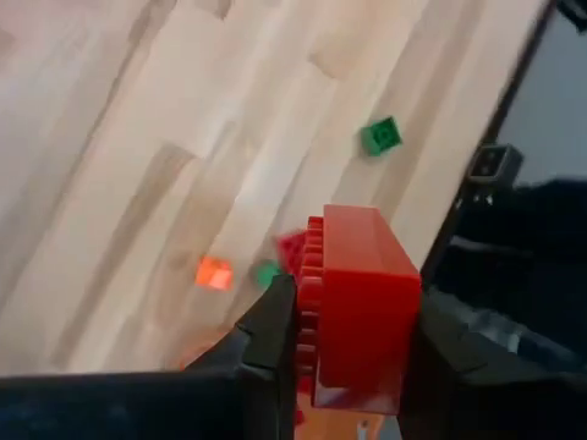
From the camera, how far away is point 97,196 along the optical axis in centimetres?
36.9

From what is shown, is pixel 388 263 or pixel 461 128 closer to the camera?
pixel 388 263

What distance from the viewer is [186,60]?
0.379 meters

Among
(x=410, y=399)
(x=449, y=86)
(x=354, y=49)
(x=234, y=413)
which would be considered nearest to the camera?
(x=234, y=413)

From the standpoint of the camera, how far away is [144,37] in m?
0.368

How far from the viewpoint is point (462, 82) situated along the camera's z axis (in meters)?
0.460

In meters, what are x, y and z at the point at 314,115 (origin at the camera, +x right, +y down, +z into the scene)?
(0.023, -0.110, 0.416)

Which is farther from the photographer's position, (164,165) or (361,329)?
(164,165)

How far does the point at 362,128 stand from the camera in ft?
1.417

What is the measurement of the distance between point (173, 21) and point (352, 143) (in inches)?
8.37

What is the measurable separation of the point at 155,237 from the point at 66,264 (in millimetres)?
81

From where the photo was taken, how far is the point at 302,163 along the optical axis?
417 millimetres

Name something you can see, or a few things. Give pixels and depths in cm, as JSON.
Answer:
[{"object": "red block", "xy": [357, 291], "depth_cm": 8.1}]

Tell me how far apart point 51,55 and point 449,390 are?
41.0cm

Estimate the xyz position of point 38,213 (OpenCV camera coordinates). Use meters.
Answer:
(-0.227, -0.006, 0.357)

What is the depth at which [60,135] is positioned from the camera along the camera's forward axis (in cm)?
35.7

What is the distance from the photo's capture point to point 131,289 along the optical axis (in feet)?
1.256

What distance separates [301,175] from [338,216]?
0.299 metres
